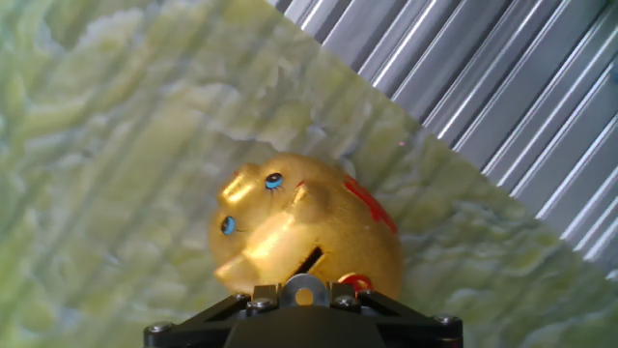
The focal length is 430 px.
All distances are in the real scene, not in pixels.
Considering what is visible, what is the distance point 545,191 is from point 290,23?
0.290m

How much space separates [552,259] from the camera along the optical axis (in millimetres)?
452

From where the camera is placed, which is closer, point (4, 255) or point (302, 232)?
point (302, 232)

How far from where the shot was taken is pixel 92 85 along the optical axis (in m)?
0.327

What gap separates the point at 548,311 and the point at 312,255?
343mm

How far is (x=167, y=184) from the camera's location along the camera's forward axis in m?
0.361

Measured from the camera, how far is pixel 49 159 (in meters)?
0.340

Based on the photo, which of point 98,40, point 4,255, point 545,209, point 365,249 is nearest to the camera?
point 365,249

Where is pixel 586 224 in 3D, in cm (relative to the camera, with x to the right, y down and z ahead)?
(27.8, 5.5, 44.4)

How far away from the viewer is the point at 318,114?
36.1 cm

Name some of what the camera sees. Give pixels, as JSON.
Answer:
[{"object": "grey coin", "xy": [304, 289]}]

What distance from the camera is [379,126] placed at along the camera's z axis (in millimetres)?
373

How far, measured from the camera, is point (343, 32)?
343 millimetres

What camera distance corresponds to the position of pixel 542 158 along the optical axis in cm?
41.0

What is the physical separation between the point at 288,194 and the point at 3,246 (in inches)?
10.09

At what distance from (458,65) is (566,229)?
0.212 meters

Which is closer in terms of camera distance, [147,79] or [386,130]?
[147,79]

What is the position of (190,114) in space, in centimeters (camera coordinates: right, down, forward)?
(-9.6, -4.4, 34.5)
